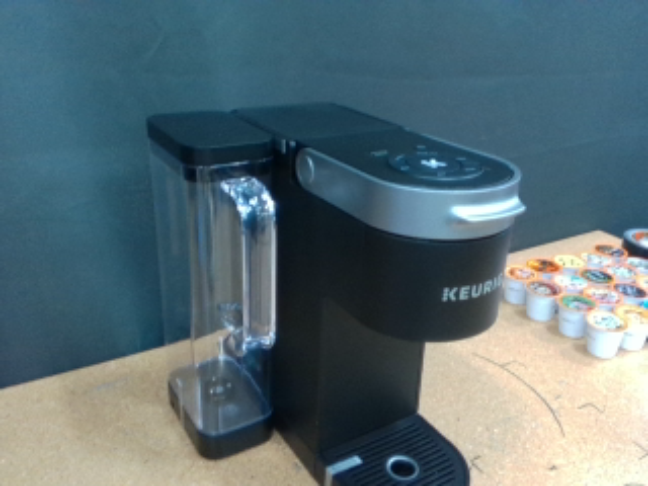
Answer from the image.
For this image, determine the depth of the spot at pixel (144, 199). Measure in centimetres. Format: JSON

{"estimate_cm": 68.6}

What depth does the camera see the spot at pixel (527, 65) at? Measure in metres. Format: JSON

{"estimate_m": 0.852}

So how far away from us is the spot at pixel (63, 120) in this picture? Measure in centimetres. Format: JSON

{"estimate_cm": 61.4}

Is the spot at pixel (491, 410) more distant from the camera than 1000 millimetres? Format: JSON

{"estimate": false}

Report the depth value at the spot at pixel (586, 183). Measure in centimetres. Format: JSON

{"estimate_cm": 105.4}

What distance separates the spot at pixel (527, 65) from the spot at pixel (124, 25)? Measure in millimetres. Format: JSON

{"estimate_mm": 529}

